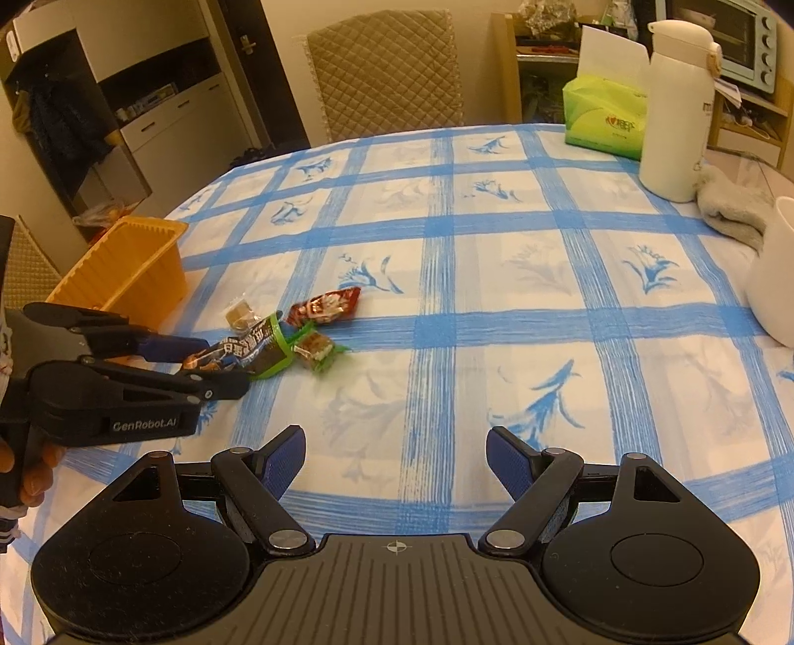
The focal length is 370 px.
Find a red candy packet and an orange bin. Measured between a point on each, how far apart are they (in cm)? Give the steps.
Red candy packet: pixel (335, 305), depth ~ 24.2 cm
Orange bin: pixel (117, 276), depth ~ 36.8 cm
Difference in the image plane ~ 32.0 cm
Depth difference = 36.8 - 24.2 = 12.6 cm
Total distance = sqrt(difference in the image plane**2 + depth difference**2) = sqrt(32.0**2 + 12.6**2) = 34.4 cm
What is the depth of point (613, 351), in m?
0.192
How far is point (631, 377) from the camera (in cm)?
17.8
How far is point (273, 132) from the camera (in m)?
2.708
